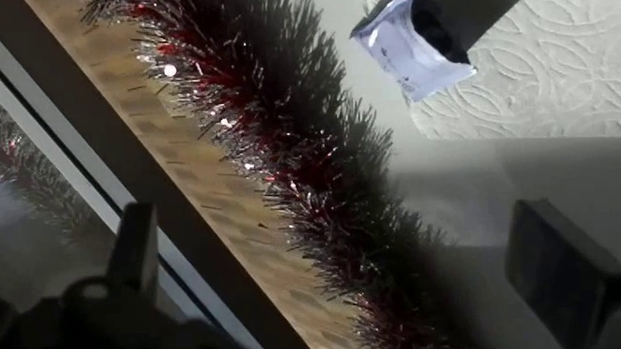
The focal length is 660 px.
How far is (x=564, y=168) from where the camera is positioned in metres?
0.411

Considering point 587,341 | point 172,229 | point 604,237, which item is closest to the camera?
point 587,341

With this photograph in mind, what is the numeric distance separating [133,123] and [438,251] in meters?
0.308

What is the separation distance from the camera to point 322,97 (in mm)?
479

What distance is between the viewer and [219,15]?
46.0cm

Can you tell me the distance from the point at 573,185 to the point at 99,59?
0.405m

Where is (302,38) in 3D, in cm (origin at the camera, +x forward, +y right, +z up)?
(44.7, -0.6, 9.3)

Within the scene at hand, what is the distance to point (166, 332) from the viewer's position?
9.6 centimetres

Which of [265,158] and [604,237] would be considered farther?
[265,158]

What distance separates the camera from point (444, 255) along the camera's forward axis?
538 mm

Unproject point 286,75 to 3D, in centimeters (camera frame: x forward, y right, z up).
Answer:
(48.1, -1.8, 7.3)

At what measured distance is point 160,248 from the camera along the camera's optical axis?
0.698 m

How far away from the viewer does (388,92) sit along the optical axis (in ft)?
1.449

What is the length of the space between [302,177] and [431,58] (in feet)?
0.517

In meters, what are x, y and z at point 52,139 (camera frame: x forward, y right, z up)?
(0.654, -0.268, 0.036)

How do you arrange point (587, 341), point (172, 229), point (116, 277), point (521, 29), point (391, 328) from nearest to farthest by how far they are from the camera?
point (116, 277), point (587, 341), point (521, 29), point (391, 328), point (172, 229)

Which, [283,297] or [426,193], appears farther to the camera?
[283,297]

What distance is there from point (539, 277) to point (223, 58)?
0.339 metres

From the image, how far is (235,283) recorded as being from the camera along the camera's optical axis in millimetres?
718

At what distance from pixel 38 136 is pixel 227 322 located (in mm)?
295

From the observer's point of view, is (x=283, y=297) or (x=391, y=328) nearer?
(x=391, y=328)

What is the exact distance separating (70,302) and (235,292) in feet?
2.032

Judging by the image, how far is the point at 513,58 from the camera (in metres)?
0.375
